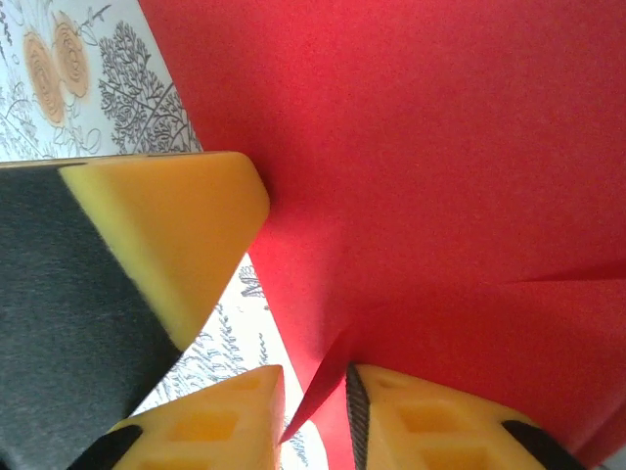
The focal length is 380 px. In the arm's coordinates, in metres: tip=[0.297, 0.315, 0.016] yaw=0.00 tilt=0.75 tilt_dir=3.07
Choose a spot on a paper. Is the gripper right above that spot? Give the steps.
Paper: at (439, 166)
Going straight down, the gripper lands at: (320, 380)
Error right in the image ≈ 0.023 m
Error up in the image ≈ 0.055 m
Image right, in the arm's axes = (cos(yaw), sin(yaw)) = (cos(0.00), sin(0.00)) = (1.000, 0.000)
Image up, in the arm's axes = (-sin(yaw), cos(yaw)) = (0.000, 1.000)
Move = error right * image right + error up * image up = 0.023 * (1.000, 0.000) + 0.055 * (0.000, 1.000) = (0.023, 0.055) m
Goal = tip + move = (0.297, 0.315) + (0.023, 0.055) = (0.320, 0.370) m
Distance to move = sqrt(0.023^2 + 0.055^2) = 0.060 m
Lined up (within 0.02 m)? 0.060 >= 0.02, so no
